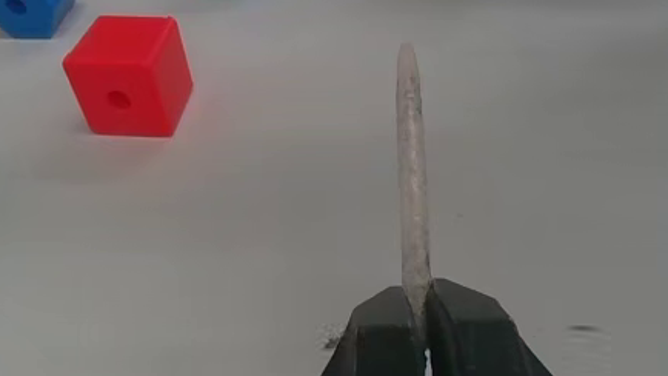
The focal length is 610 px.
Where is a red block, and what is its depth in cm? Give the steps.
Position in the image: (126, 68)
Edge pixels: (66, 74), (191, 78)
Apparent size = √((191 − 66)² + (78 − 74)²) = 125 px
Real size ≈ 4.1 cm
Distance from the camera = focal length × real size ÷ apparent size = 610 × 4.1 ÷ 125 = 20.0 cm
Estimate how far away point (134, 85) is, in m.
0.193
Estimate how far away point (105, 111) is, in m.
0.202
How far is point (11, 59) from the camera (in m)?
0.240
